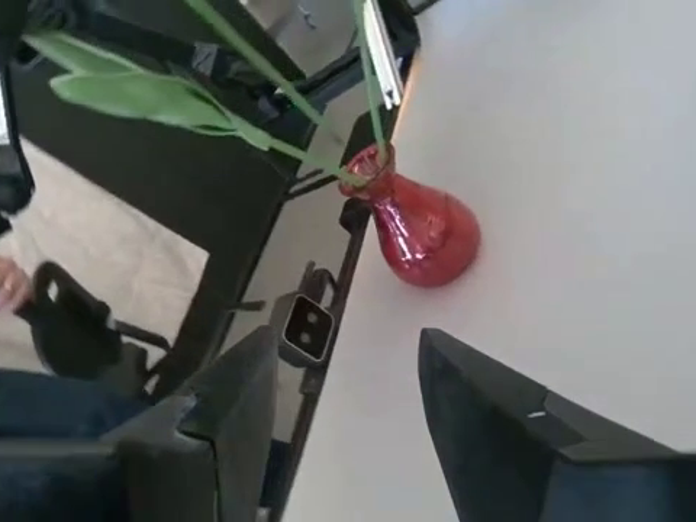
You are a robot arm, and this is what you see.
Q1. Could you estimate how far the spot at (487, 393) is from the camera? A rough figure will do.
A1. approx. 8 centimetres

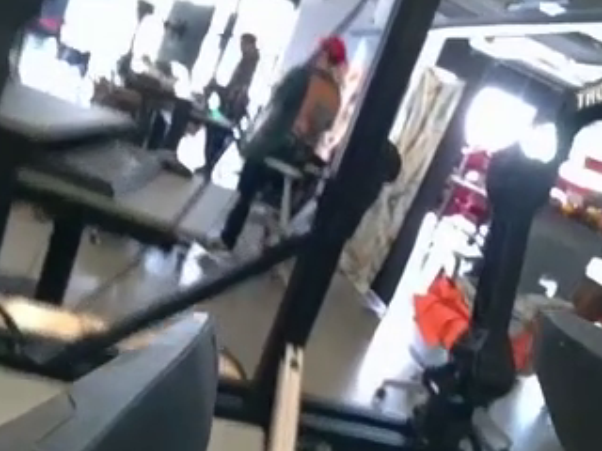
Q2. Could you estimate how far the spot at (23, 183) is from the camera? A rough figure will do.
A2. approx. 108 centimetres

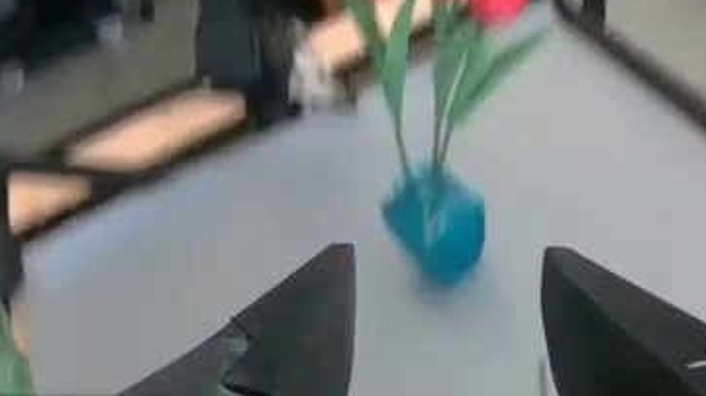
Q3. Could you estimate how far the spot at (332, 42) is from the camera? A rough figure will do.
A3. approx. 86 centimetres

